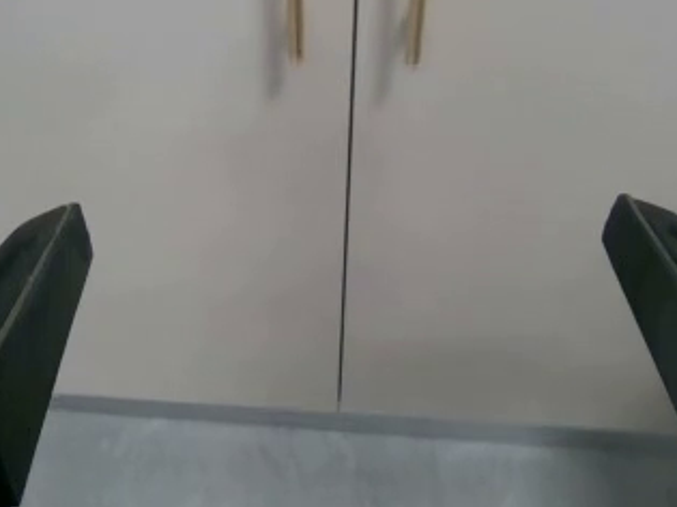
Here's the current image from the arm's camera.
Camera distance of the doors at 583,117?
Maybe 0.493 meters.

Camera distance of the point at 250,359?
Maybe 0.692 meters.

Camera distance of the point at 175,192?
Maybe 0.550 meters.

Camera distance of the point at 555,138?
Maybe 0.505 meters.

Camera distance of the point at 364,411?
Maybe 0.742 meters.

Camera distance of the point at 84,368?
Maybe 0.717 meters.

how far the point at 250,359 from the doors at 583,117
Straight line: 0.382 meters.

